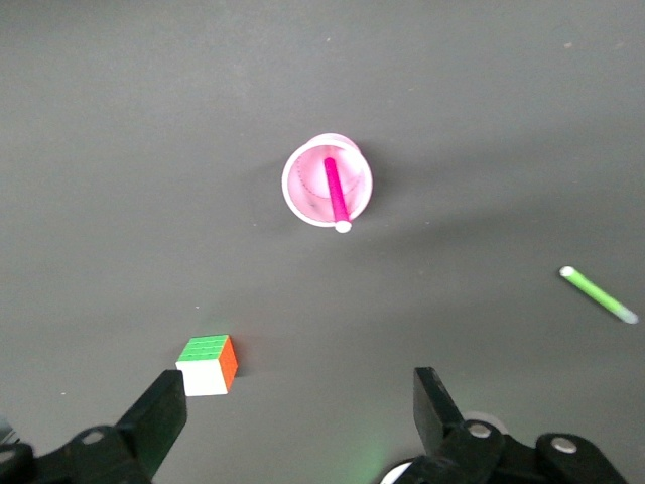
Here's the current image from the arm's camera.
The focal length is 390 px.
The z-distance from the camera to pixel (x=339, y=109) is 0.461 metres.
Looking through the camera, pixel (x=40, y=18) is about 0.439 metres away.
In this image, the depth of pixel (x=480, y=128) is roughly 0.462 metres.
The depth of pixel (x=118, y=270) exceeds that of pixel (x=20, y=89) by 0.085 metres.
